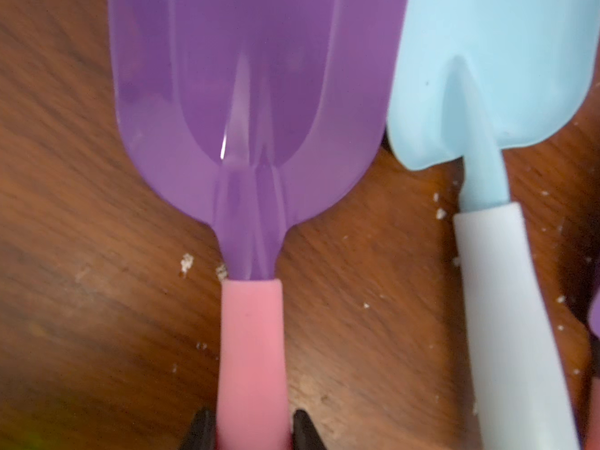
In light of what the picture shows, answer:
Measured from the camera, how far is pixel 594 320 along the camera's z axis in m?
0.135

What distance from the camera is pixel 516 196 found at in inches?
4.96

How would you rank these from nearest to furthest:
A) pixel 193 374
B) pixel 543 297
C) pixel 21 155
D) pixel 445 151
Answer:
pixel 21 155
pixel 193 374
pixel 445 151
pixel 543 297

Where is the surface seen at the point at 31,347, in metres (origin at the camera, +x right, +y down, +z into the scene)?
(-0.075, 0.032, 0.073)

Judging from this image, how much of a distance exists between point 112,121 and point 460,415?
0.156 meters

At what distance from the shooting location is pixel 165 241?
8.3 centimetres

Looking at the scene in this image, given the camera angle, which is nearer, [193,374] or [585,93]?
[193,374]

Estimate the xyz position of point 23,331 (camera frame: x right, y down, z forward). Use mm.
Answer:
(-77, 28, 72)

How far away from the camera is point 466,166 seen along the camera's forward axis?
11.1 centimetres

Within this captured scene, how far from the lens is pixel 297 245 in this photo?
3.83 inches

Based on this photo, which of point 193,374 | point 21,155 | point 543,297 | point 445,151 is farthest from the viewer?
point 543,297

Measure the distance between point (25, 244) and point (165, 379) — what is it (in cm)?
5.4

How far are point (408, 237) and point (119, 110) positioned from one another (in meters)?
0.098

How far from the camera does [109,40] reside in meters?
0.074

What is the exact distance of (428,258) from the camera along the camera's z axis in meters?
0.115

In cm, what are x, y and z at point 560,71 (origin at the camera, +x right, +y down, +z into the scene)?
(8.7, -4.9, 12.1)

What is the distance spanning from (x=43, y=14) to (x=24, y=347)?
3.30 inches

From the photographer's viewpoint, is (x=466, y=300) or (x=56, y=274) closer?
(x=56, y=274)

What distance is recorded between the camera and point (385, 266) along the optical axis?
0.109 metres

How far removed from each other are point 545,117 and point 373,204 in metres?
0.069

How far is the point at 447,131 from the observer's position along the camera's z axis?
110mm

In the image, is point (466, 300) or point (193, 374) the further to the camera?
point (466, 300)

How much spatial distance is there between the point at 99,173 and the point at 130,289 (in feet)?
0.104
